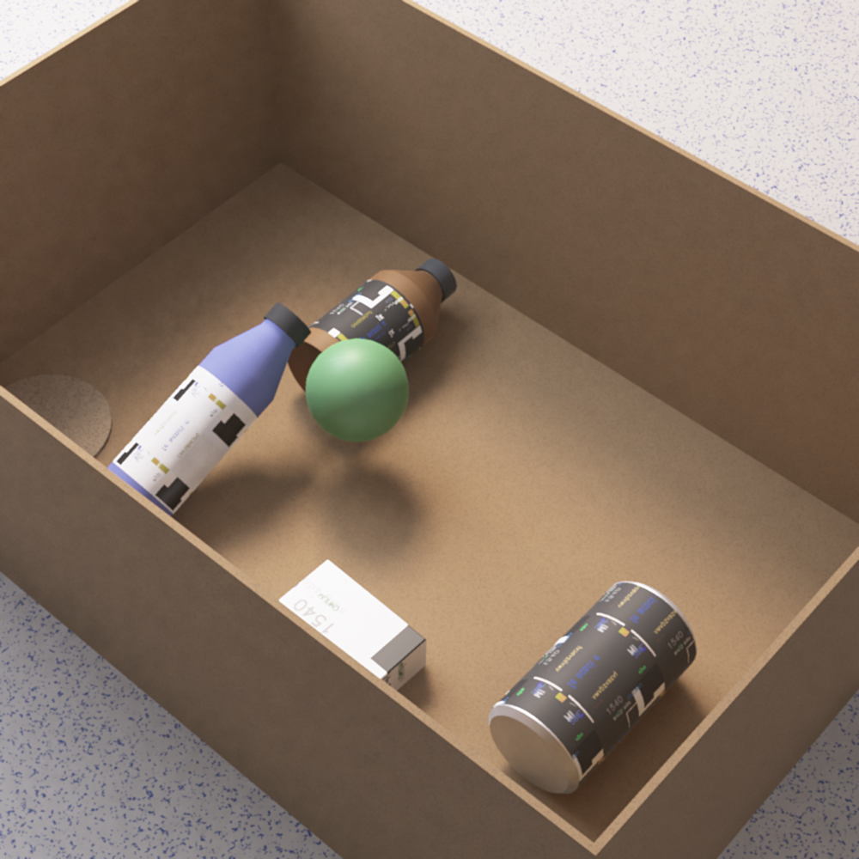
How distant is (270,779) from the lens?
1012 millimetres

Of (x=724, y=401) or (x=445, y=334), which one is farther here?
(x=445, y=334)

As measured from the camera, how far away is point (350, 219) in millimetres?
1338

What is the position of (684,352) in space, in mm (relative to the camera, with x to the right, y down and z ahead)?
(169, -51, 1176)

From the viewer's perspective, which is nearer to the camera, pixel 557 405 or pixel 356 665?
pixel 356 665

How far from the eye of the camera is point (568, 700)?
99.6 cm

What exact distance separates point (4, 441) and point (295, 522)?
0.780ft

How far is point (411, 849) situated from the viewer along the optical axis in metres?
0.923

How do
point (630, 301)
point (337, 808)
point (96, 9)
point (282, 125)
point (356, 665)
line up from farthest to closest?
point (96, 9) > point (282, 125) > point (630, 301) > point (337, 808) > point (356, 665)

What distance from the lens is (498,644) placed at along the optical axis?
109.7 cm

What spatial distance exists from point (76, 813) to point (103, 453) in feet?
0.872

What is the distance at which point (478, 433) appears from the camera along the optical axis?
120.5cm

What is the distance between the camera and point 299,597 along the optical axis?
3.551 ft

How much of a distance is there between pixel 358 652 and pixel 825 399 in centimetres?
33.2

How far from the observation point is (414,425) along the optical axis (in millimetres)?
1209

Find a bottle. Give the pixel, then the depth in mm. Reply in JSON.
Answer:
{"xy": [381, 315], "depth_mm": 1196}

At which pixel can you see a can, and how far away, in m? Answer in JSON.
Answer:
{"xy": [593, 687], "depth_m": 1.003}

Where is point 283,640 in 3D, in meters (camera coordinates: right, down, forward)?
(-0.072, 0.104, 0.870)

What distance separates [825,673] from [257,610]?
0.318 meters
